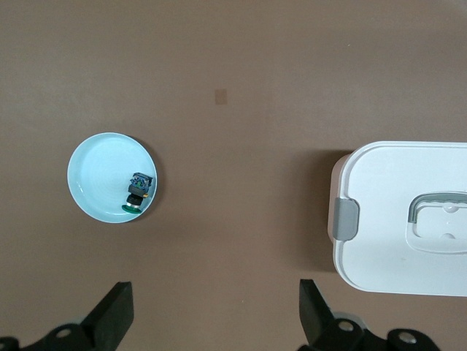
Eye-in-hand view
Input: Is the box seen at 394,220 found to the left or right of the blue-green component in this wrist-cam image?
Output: Right.
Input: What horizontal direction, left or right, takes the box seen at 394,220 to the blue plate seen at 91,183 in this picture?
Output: Left.
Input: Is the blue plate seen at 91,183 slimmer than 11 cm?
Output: No.
